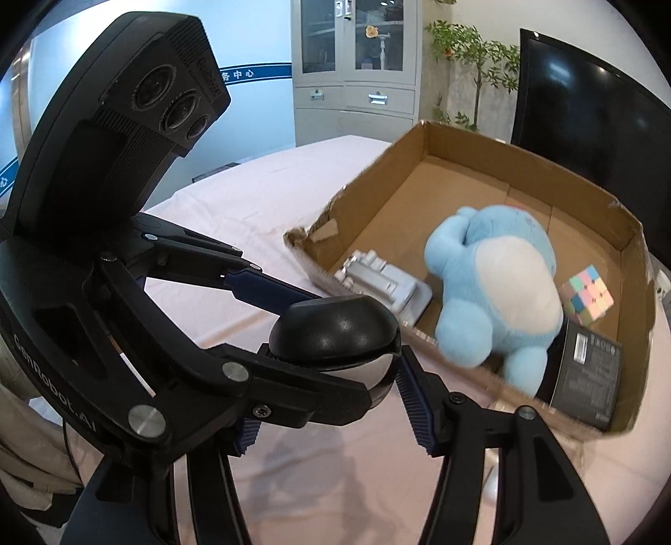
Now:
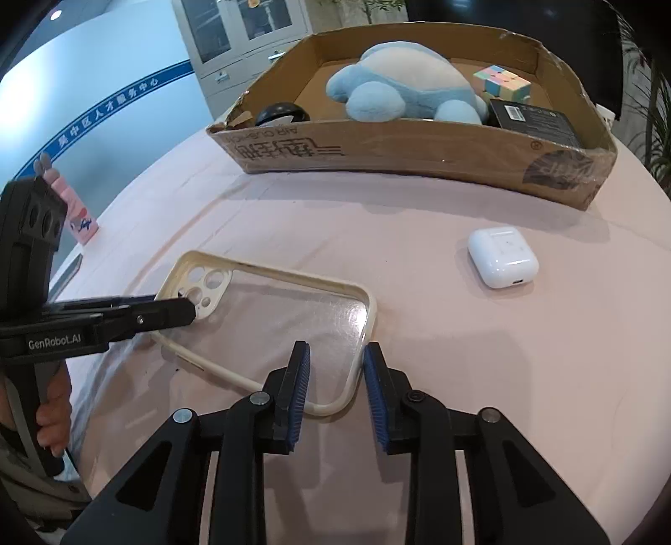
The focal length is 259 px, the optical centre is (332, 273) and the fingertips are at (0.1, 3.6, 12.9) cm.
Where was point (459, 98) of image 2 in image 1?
[540, 346]
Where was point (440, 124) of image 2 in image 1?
[508, 385]
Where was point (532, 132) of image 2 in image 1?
[582, 380]
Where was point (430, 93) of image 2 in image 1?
[520, 335]
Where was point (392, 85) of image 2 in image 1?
[491, 318]
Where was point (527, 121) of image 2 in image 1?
[586, 362]
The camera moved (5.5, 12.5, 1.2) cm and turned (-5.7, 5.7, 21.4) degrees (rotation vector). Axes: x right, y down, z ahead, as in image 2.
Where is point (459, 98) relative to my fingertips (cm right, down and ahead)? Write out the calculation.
Same point in image 1: (540, 346)
Lens distortion: too large to triangulate
Depth by eye ≈ 15.9 cm
Right of the camera ≈ 10.5 cm
Down from the camera ≈ -14.5 cm
Offset = (right, down, depth) − fingertips = (10.5, -14.5, 15.9) − (0.1, 3.6, 12.9) = (10.4, -18.1, 3.0) cm
Between the fingers? no
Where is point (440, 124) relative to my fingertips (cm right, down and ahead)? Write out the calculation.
Same point in image 1: (508, 385)
Lens distortion: too large to triangulate
Depth by eye ≈ 15.2 cm
Right of the camera ≈ 7.8 cm
Down from the camera ≈ -10.7 cm
Offset = (right, down, depth) − fingertips = (7.8, -10.7, 15.2) − (0.1, 3.6, 12.9) = (7.7, -14.3, 2.3) cm
Between the fingers? no
